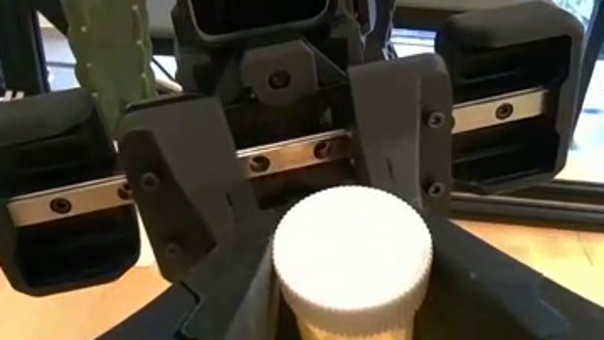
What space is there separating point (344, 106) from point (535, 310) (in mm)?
98

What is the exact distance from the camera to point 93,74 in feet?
1.417

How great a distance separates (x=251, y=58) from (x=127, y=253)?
7.4 centimetres

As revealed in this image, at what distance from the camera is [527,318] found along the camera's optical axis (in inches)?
2.55

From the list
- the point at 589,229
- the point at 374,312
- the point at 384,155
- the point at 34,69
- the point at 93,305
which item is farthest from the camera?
the point at 589,229

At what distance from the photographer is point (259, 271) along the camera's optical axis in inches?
3.16

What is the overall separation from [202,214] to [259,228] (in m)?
0.049

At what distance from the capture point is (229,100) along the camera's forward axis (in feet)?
0.535

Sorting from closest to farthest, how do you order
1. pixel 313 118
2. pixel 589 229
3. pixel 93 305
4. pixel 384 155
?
pixel 384 155, pixel 313 118, pixel 93 305, pixel 589 229

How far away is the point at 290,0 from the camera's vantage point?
0.160 m

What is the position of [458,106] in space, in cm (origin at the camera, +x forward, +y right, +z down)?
(17.4, 5.0, -2.0)

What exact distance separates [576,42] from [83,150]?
0.153m

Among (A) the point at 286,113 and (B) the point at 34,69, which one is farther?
(B) the point at 34,69

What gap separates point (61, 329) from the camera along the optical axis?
450 mm

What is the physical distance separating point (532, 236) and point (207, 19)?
1.715 feet

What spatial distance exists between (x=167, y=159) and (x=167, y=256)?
3.0cm

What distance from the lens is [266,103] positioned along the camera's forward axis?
16.0 cm

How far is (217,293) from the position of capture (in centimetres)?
7.1

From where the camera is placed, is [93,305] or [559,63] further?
[93,305]

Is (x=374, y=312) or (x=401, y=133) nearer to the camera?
(x=374, y=312)

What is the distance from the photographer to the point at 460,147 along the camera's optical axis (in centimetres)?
18.1

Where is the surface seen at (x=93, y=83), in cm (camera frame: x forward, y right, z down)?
(43.7, -16.9, -7.1)

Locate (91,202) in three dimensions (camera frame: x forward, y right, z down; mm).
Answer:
(160, -62, 9)
